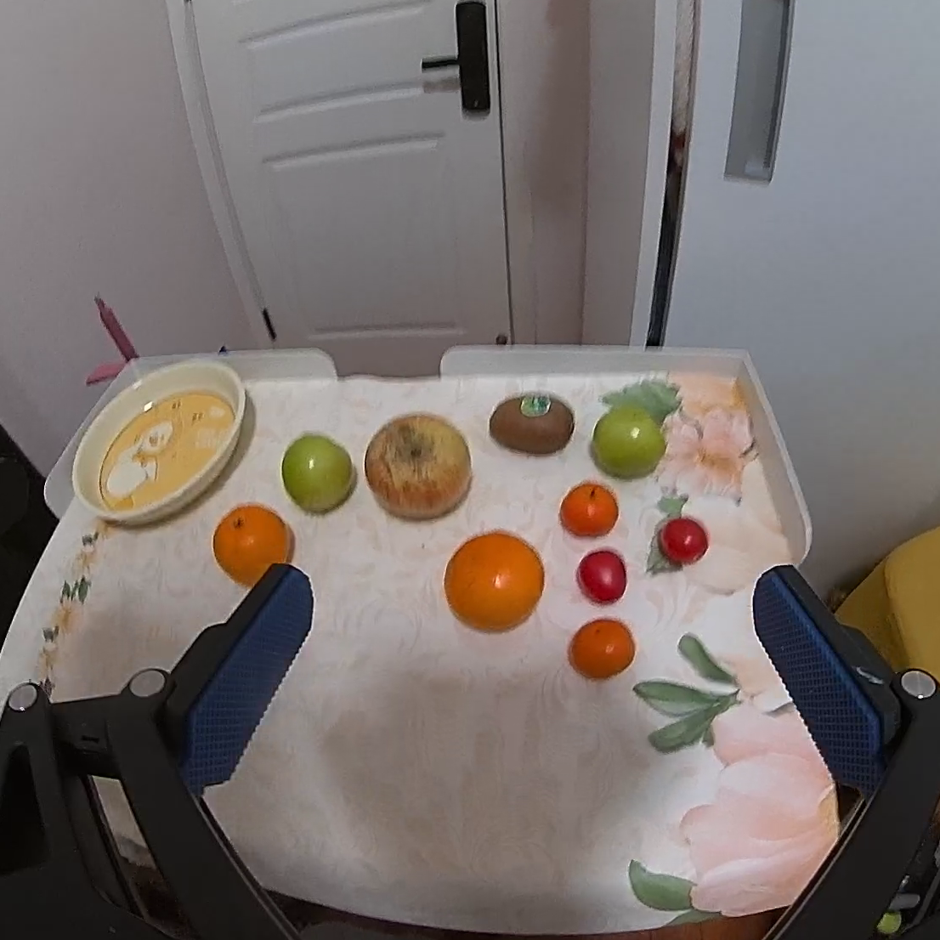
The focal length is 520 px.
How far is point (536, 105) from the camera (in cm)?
101.3
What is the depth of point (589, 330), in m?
1.176
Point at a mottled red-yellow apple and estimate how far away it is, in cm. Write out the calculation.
Position in the image: (416, 466)
Endpoints: (365, 473), (471, 461)
Apparent size = sqrt((471 - 365)^2 + (473 - 461)^2) = 107 px
Real size: about 7.1 cm
Distance = focal length * real size / apparent size = 520 * 7.1 / 107 = 34.5 cm
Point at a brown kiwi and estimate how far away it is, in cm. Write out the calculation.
Position in the image: (531, 423)
Endpoints: (489, 424), (574, 424)
Apparent size = 574 - 489 = 85 px
Real size: about 6.5 cm
Distance = focal length * real size / apparent size = 520 * 6.5 / 85 = 39.8 cm
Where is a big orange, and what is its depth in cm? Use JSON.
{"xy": [493, 580], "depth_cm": 27.6}
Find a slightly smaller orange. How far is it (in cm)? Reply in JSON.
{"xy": [251, 542], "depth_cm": 30.2}
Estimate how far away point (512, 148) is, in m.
1.088
